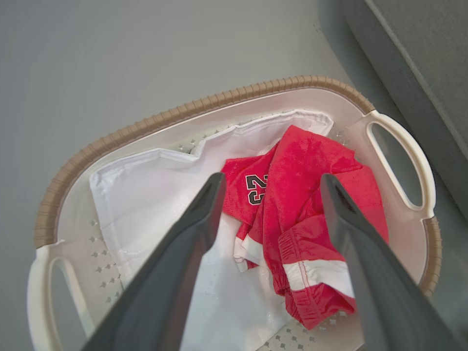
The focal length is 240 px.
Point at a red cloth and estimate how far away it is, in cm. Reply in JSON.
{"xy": [282, 238], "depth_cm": 22.3}
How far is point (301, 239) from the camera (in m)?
0.22
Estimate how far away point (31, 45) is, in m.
0.32
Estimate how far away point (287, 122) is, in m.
0.27
